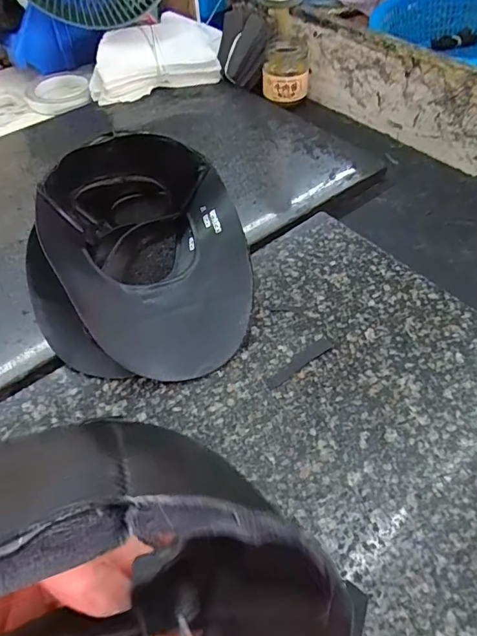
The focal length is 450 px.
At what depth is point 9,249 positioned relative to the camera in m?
0.437

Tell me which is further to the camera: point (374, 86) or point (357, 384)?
point (374, 86)

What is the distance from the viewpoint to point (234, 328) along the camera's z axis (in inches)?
13.73

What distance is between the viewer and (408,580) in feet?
0.795

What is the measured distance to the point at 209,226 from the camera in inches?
15.00

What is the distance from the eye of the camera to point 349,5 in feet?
4.888

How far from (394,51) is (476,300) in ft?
1.017

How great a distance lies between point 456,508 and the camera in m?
0.265

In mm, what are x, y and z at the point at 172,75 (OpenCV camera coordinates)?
(-93, -342, 636)

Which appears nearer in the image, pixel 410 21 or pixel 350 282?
pixel 350 282

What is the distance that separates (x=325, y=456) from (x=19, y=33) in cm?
75.4

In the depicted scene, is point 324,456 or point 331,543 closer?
point 331,543

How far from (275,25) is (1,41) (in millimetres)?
451

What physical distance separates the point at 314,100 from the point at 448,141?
0.671 feet

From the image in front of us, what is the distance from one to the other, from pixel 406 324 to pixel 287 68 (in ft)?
1.321

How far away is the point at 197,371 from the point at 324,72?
0.474 metres

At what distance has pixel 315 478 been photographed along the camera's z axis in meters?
0.279

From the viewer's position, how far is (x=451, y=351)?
1.101ft

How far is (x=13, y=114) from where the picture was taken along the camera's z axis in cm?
66.7

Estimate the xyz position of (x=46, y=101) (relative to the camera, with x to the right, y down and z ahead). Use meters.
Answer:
(-0.288, -0.324, 0.674)

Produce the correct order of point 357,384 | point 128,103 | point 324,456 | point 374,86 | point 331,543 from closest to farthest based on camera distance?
point 331,543 → point 324,456 → point 357,384 → point 374,86 → point 128,103

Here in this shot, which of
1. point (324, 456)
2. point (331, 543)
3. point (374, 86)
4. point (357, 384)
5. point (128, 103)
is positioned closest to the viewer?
point (331, 543)

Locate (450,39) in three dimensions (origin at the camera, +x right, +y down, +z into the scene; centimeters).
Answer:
(68.1, -89.4, 144.5)
